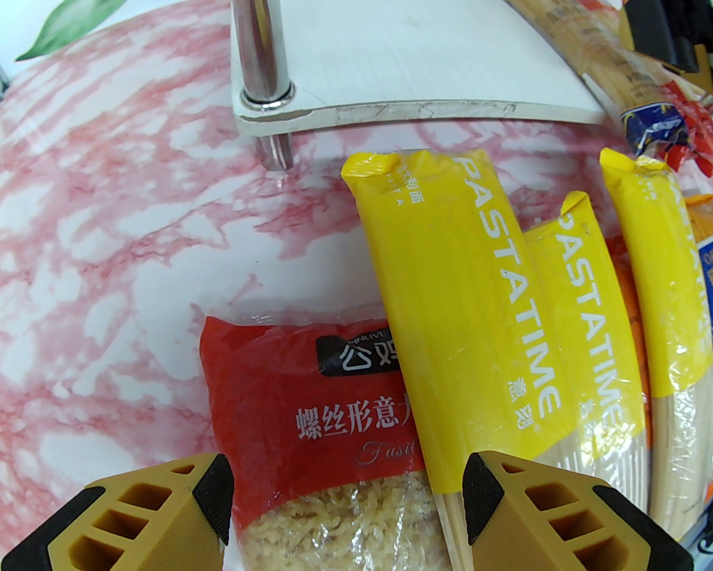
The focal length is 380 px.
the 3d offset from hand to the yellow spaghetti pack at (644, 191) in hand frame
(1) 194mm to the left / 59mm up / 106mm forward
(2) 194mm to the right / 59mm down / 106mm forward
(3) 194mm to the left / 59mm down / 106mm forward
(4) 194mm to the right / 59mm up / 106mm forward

4

